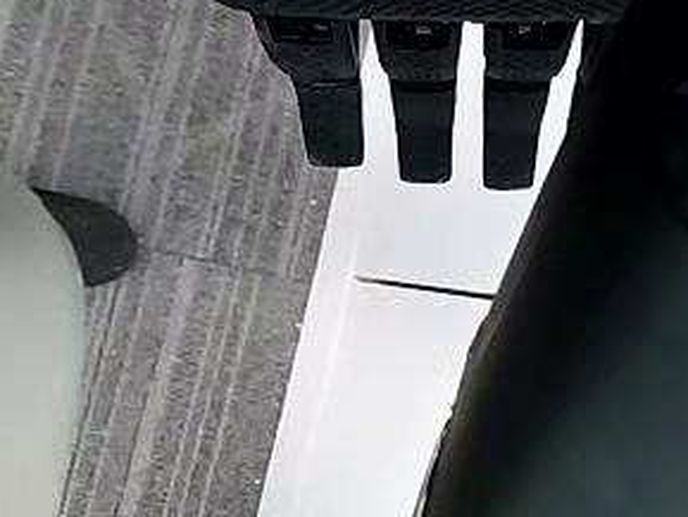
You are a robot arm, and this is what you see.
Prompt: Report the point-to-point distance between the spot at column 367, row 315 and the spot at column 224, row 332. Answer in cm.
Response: 17.4

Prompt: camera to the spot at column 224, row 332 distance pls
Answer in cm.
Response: 65.6

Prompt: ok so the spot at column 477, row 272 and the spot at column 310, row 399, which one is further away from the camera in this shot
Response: spot at column 310, row 399

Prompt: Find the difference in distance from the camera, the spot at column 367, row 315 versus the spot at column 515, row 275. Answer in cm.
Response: 46.9

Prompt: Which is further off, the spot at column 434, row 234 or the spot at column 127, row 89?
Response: spot at column 127, row 89

